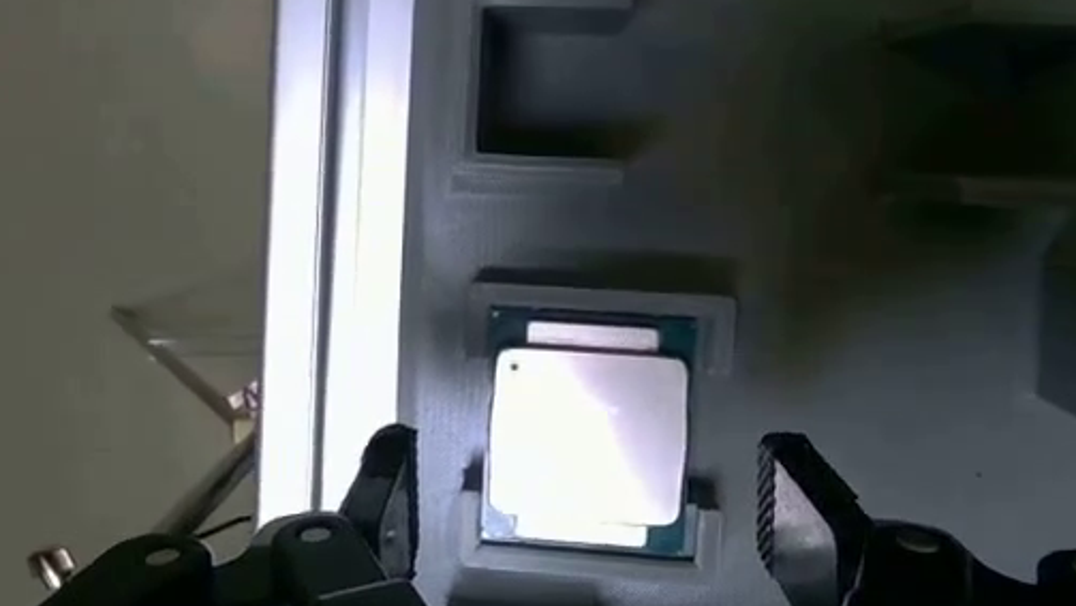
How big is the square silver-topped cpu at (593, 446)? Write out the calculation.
Physical span ≈ 4.1 cm
Edge pixels: (491, 441), (686, 451)
Span in pixels = √((686 − 491)² + (451 − 441)²) = 195 px
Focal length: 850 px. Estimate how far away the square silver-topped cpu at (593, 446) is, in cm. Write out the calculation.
Depth = focal length × physical span ÷ span in pixels = 850 × 4.1 ÷ 195 = 17.9 cm
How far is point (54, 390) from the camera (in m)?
1.04
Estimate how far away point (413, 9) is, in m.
0.19
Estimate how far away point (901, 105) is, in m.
0.18
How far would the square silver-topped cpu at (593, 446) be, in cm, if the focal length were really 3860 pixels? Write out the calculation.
Depth = focal length × physical span ÷ span in pixels = 3860 × 4.1 ÷ 195 = 81.2 cm
